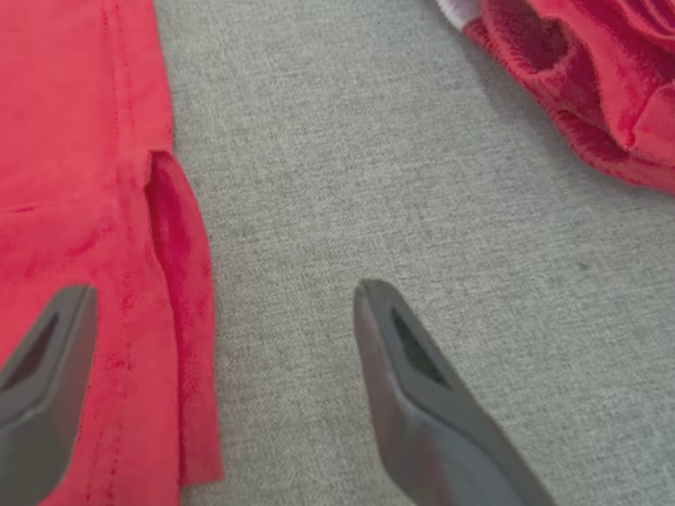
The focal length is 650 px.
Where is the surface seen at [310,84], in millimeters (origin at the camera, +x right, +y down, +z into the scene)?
(-9, -51, 200)

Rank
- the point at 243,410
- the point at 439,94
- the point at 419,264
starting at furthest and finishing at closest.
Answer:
the point at 439,94 > the point at 419,264 > the point at 243,410

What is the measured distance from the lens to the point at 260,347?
150mm

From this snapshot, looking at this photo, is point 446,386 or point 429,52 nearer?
point 446,386

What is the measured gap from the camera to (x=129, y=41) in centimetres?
19.9

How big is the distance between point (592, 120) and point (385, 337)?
0.11 meters

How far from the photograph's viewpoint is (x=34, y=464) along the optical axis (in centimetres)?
7.7

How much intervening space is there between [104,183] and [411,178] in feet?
0.27

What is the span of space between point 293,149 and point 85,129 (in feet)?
0.20

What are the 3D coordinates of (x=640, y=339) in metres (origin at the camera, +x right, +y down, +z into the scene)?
(0.070, 0.020, 0.161)

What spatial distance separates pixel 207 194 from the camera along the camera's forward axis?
17.2 cm

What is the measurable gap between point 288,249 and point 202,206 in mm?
27

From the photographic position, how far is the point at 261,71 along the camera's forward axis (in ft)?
0.66

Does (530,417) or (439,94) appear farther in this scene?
(439,94)

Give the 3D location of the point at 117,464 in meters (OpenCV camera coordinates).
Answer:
(-0.045, 0.044, 0.127)

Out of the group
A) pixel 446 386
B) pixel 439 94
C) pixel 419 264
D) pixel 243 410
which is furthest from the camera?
pixel 439 94

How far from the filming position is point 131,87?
0.19 m

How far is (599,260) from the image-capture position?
0.566ft

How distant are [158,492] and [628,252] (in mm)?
129

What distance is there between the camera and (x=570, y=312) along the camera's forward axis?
163 mm

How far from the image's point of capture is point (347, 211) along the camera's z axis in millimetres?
173

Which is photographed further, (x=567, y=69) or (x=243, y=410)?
(x=567, y=69)

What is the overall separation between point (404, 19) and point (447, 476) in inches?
7.09
